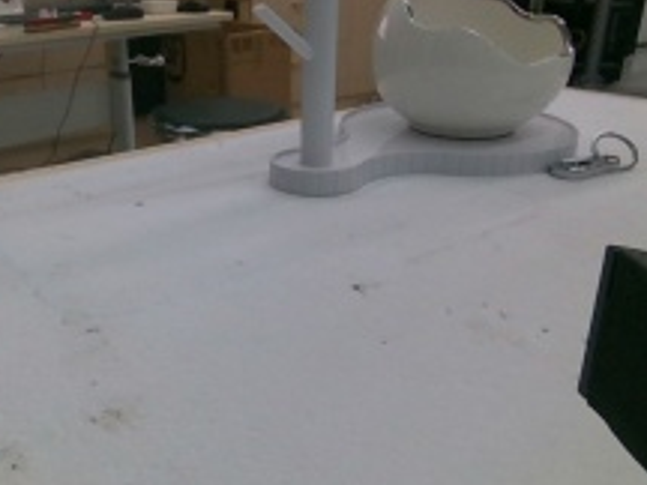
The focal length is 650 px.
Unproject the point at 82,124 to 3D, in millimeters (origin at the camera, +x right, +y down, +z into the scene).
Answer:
(-771, -381, 1981)

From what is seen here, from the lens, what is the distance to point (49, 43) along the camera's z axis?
50.03 inches

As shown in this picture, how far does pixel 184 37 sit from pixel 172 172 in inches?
78.30

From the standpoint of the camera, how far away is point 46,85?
185.1 centimetres

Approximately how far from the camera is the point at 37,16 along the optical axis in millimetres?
1467

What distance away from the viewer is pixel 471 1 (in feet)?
1.697

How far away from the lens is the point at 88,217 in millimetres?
344

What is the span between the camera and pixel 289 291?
27.9 cm

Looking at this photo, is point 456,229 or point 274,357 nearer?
point 274,357

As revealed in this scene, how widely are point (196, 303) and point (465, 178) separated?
0.235 m

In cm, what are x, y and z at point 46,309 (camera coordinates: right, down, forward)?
(-11.3, 2.8, 25.0)

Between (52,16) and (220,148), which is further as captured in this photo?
(52,16)

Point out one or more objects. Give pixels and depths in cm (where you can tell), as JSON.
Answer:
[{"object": "small metal key ring clip", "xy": [594, 157]}, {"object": "white eggshell-shaped bowl", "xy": [471, 58], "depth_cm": 42.9}, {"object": "white branched post", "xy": [322, 16], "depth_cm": 37.6}]

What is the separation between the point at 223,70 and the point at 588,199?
6.276ft

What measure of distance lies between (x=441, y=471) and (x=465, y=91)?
0.305 meters

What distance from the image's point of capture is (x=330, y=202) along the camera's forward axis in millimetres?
386

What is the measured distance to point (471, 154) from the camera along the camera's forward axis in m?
0.441

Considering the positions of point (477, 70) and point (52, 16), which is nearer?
point (477, 70)
